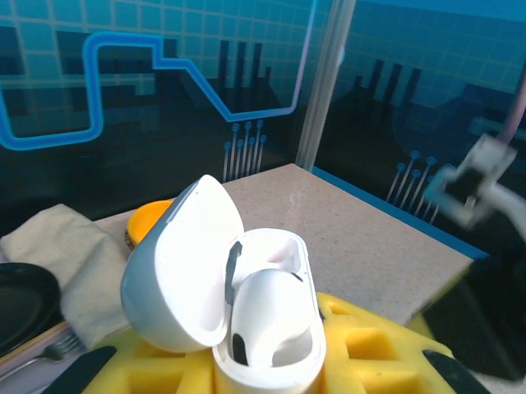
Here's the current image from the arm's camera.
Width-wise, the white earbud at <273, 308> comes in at 1.5 cm.
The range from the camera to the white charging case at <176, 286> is 5.6 cm.
